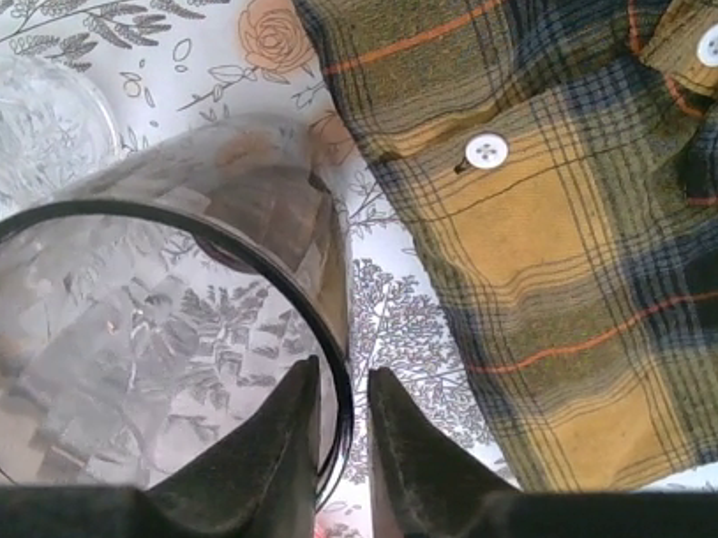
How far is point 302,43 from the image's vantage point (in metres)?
0.236

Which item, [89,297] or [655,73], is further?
[655,73]

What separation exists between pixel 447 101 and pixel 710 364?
0.136m

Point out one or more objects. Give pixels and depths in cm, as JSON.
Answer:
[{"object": "yellow plaid shirt", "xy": [613, 134], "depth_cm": 19.9}]

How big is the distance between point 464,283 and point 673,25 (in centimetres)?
9.9

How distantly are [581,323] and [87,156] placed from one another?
187 mm

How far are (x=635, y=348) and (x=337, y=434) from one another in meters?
0.140

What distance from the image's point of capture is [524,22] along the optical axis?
0.191 m

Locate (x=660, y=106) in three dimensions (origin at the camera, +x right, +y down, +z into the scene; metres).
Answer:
(0.087, -0.047, 0.201)

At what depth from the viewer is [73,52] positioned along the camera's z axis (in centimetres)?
24.3

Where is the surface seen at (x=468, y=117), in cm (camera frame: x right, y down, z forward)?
(3.2, -4.5, 20.7)

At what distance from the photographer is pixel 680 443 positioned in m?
0.260

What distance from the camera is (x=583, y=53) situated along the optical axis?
195 mm

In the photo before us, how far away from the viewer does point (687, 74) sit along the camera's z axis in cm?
20.1

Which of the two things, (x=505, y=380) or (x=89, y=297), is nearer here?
(x=89, y=297)

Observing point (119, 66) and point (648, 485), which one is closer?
point (119, 66)

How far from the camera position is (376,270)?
26.6cm

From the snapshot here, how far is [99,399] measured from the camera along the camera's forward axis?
16.9cm
